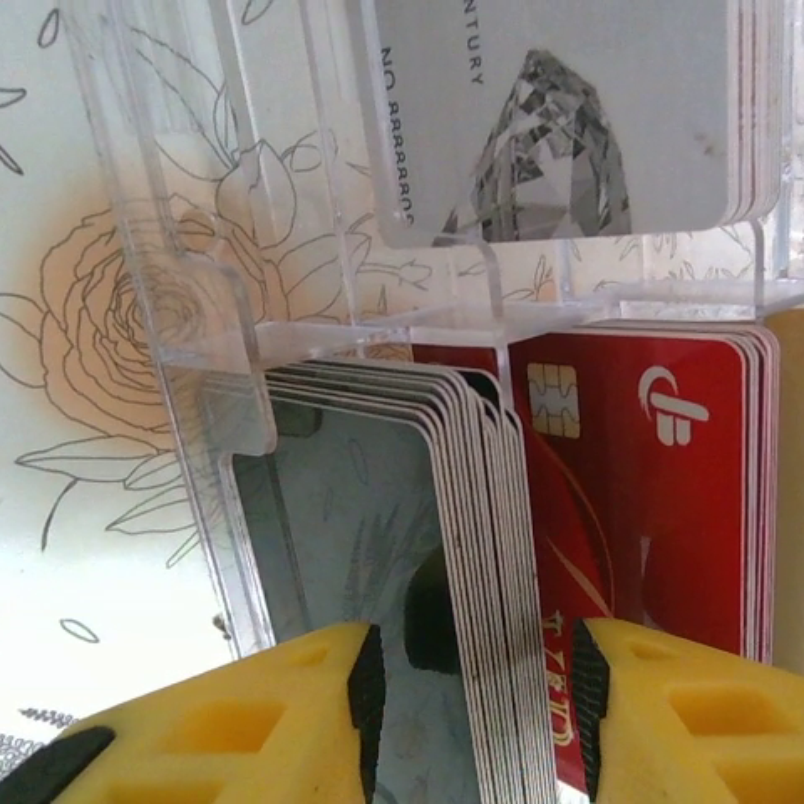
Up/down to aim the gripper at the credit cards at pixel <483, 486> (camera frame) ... up
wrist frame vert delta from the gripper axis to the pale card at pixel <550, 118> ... 69 mm up
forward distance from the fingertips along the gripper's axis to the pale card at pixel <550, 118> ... 17 mm
